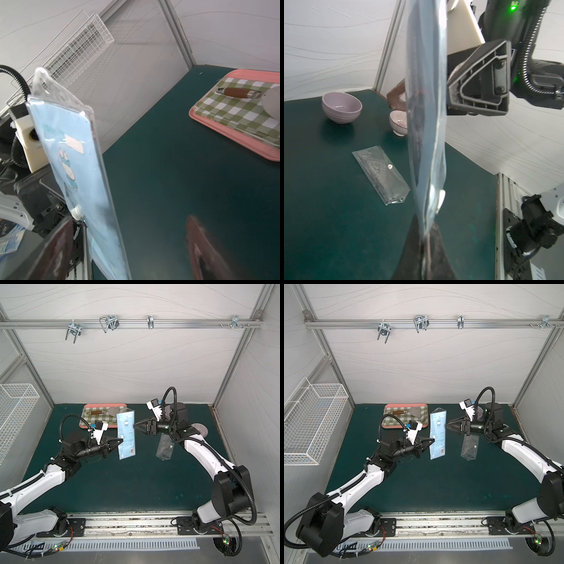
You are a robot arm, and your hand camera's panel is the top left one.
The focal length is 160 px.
pre-approach TCP alignment for the pouch at x=77, y=174 = Left 3.6 centimeters / up 1.6 centimeters.
the pink tray at x=251, y=144 left/right of gripper = Right.
end effector to the pink tray at x=251, y=144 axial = 26.6 centimeters.
